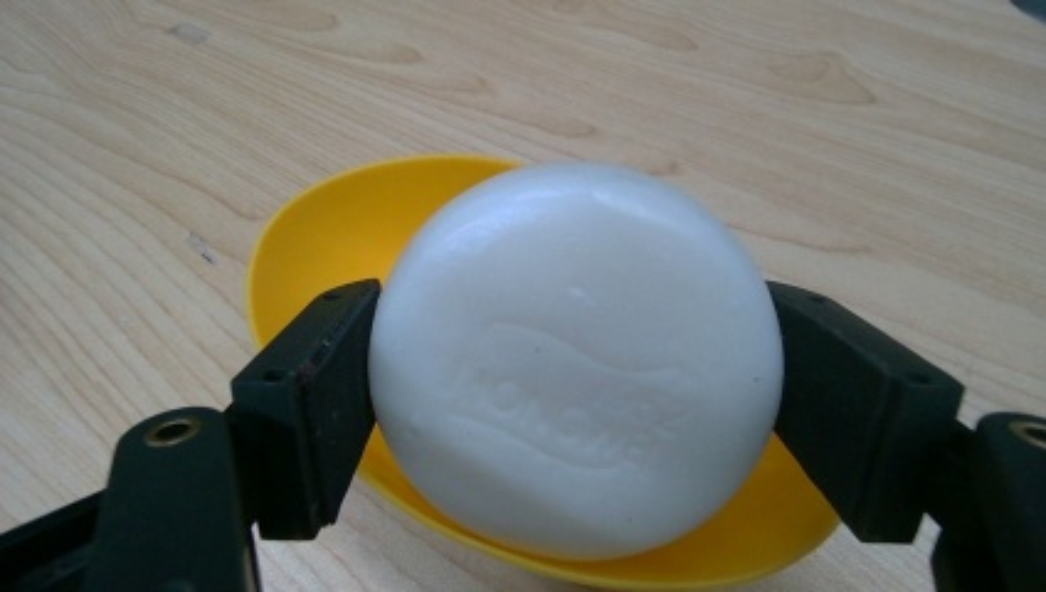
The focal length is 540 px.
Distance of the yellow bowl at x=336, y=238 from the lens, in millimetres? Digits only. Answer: 132
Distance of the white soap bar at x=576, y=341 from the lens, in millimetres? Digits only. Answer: 76
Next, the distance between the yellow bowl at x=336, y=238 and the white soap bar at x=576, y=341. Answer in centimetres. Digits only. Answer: 8.0
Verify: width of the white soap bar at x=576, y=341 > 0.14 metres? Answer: No
